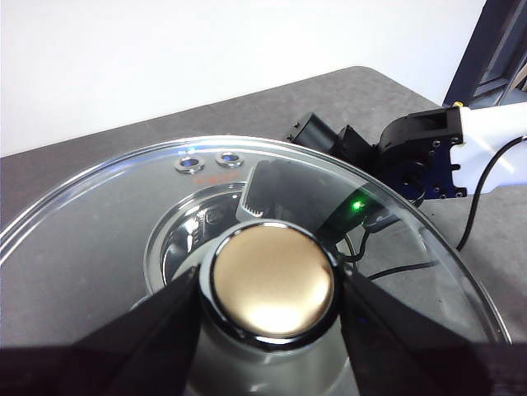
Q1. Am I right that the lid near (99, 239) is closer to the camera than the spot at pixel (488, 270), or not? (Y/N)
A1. Y

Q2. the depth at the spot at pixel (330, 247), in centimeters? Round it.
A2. 22

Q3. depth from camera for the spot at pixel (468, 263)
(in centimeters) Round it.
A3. 62

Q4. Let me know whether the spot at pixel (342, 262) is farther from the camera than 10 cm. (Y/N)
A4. Y

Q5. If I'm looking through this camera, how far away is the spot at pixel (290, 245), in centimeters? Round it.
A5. 12

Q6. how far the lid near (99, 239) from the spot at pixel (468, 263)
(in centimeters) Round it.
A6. 61

